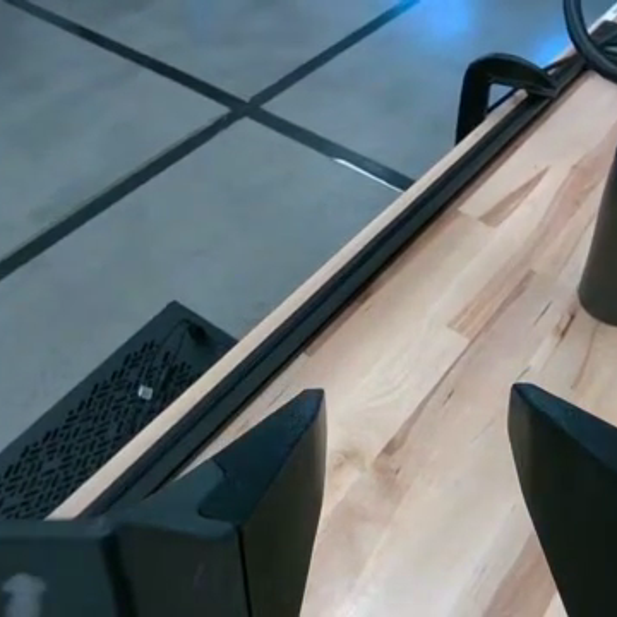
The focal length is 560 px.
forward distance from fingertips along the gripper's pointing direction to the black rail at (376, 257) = 35.4 cm
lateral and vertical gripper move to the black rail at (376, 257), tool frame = left 0.1 cm, down 5.8 cm
